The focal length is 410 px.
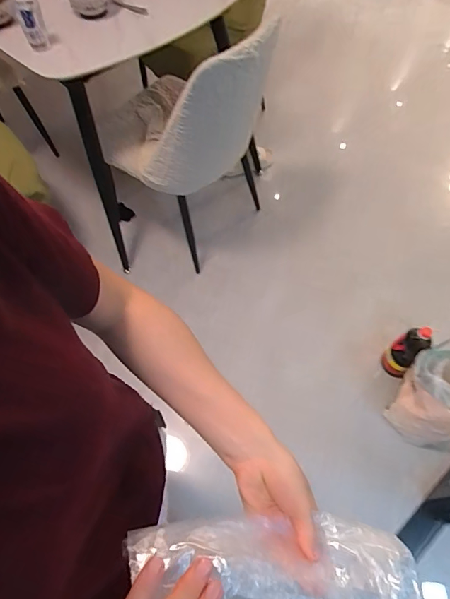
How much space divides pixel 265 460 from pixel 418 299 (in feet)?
4.762

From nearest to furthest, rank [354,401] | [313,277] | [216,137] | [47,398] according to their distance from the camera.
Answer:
[47,398] → [216,137] → [354,401] → [313,277]

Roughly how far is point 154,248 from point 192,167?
0.557 m

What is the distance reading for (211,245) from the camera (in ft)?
6.232

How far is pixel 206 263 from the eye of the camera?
178.2 centimetres

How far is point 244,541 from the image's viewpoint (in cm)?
34.7

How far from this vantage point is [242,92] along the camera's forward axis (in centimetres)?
109.0

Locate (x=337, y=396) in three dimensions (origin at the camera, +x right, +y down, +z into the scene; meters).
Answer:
(0.424, 0.366, 1.538)

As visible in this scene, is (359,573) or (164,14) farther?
(164,14)

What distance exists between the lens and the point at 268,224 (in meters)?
1.871

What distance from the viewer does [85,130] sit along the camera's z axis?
1.334 m

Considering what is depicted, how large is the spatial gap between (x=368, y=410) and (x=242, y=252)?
0.829 m

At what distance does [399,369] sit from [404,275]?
451 mm

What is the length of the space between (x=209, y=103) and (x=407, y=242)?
122.8cm

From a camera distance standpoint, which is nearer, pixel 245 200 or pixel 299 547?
pixel 299 547

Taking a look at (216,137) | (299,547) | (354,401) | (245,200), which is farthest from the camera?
(245,200)

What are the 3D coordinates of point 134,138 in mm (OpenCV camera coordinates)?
(-316, -557, 1466)

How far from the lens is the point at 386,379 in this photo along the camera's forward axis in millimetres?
1509

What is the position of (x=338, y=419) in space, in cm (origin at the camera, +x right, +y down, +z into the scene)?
(41.9, 44.6, 150.7)

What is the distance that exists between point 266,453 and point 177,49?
1680mm

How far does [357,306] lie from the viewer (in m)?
1.697

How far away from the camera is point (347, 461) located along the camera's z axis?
4.717 feet

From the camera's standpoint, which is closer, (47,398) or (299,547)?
(47,398)
